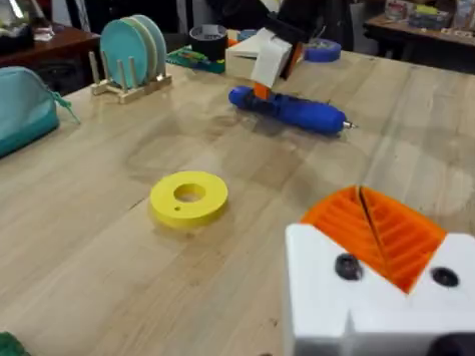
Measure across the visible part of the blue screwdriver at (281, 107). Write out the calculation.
True span ~ 22.4 cm
Endpoints: (228, 95), (356, 126)
Apparent span = sqrt((356 - 228)**2 + (126 - 95)**2) = 132 px
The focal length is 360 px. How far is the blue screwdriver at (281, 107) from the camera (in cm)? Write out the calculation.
Depth = focal length * true span / apparent span = 360 * 22.4 / 132 = 61.1 cm
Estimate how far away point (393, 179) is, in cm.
49.7
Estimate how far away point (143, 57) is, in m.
0.64
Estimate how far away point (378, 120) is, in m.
0.64
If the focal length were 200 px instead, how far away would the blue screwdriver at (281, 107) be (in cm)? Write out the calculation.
Depth = focal length * true span / apparent span = 200 * 22.4 / 132 = 33.9 cm
